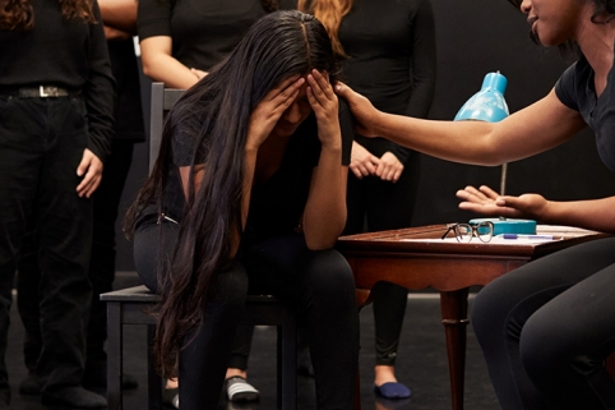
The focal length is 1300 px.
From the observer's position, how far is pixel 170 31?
3.75 m

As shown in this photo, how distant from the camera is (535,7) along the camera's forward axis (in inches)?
94.7

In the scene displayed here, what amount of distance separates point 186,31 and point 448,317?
1233mm

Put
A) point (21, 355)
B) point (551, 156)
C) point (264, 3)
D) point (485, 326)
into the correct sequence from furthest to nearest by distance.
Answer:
1. point (551, 156)
2. point (21, 355)
3. point (264, 3)
4. point (485, 326)

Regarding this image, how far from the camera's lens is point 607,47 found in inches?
93.9

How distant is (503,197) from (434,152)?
529mm

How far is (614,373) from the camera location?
2812 mm

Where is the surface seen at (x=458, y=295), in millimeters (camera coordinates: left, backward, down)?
(-351, -3021, 210)

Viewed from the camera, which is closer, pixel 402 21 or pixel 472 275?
pixel 472 275

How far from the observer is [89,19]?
12.3 feet

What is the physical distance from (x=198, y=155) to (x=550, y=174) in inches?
152

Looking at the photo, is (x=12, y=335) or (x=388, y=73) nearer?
(x=388, y=73)

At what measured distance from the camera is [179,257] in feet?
8.41

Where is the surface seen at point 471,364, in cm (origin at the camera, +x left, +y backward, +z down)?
(-58, -461, 56)

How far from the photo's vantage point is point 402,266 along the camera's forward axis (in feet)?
8.77

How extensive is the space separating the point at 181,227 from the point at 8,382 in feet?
4.79

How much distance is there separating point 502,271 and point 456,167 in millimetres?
3650

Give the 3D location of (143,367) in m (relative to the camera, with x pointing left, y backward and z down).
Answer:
(0.57, -4.56, 0.57)

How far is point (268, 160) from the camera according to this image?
2664mm

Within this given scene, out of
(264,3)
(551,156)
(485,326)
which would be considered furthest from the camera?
(551,156)

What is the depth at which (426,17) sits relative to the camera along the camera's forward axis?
408 cm

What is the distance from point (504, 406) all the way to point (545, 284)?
0.25 metres

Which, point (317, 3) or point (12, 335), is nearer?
point (317, 3)
